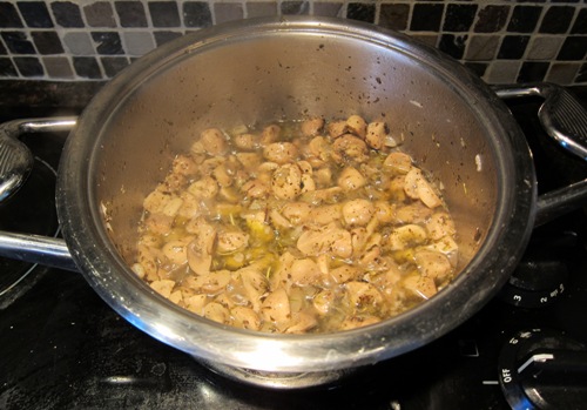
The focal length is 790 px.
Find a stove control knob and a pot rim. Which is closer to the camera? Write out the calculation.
Stove control knob: pixel (535, 282), depth: about 50.9 cm
Pot rim: pixel (271, 344), depth: about 40.2 cm
Compare the depths: 40.2 < 50.9
Closer: pot rim
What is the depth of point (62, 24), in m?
0.615
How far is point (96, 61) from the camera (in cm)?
64.6
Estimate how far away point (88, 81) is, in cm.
66.3
